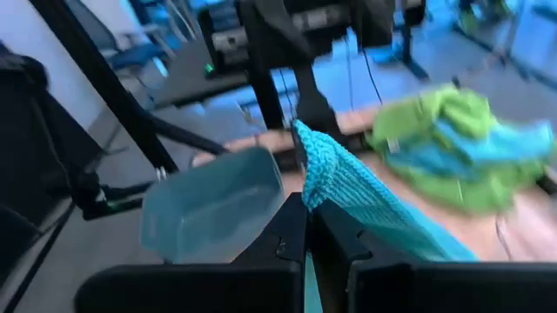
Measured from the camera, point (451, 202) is 20.6 inches away.
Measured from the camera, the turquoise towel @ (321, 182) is 3.9 inches away.
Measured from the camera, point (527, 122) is 69.2 inches away.
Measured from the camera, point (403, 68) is 100.4 inches away.
